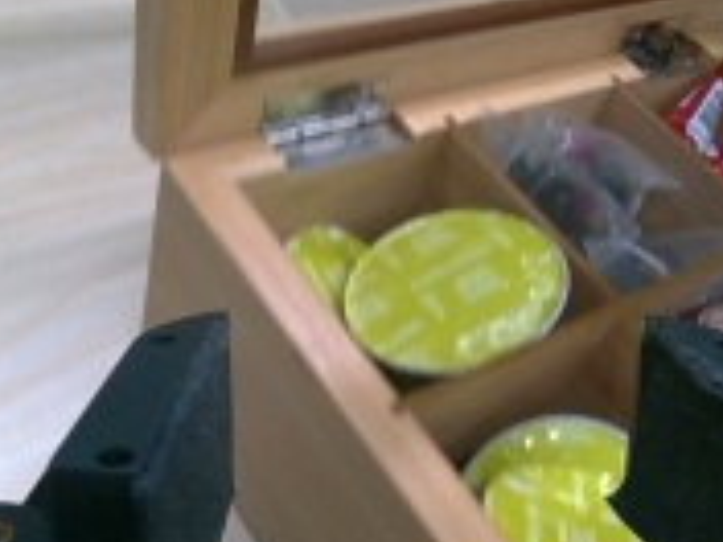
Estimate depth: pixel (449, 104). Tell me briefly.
It's about 0.248 m away.
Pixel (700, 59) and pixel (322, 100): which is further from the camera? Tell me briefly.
That would be pixel (700, 59).
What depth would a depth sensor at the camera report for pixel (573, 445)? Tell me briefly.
Pixel (573, 445) sits about 0.201 m away.
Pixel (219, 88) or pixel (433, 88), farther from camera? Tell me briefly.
Pixel (433, 88) lies farther out.
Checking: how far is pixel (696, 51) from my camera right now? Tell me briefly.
Somewhere near 0.309 m.
